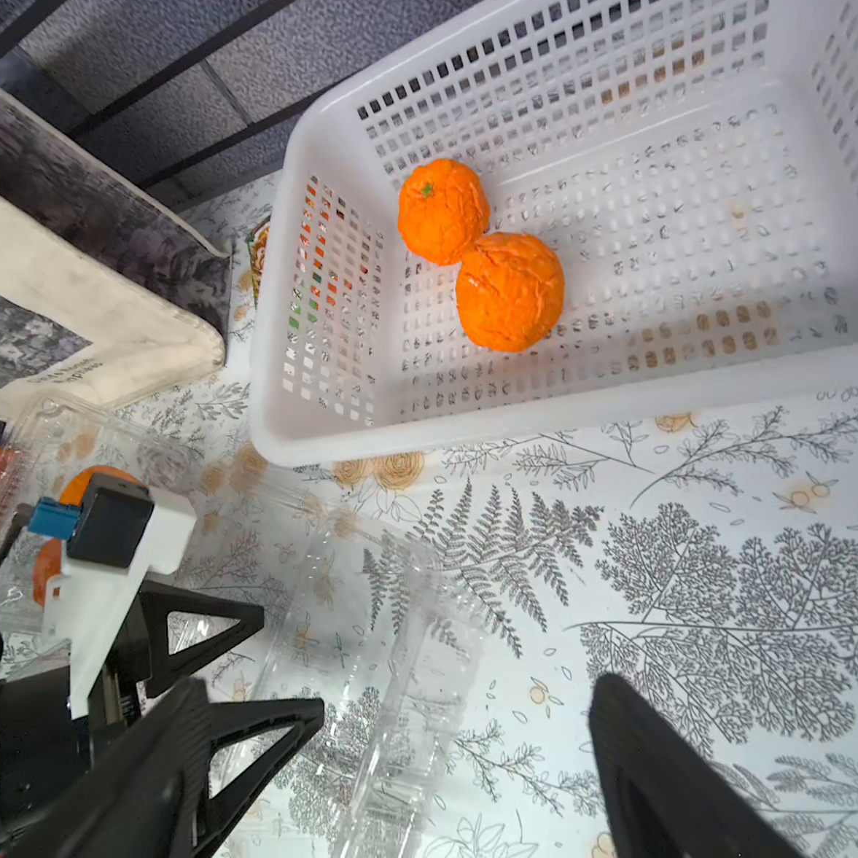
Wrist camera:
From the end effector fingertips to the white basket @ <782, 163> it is 35.8 centimeters.
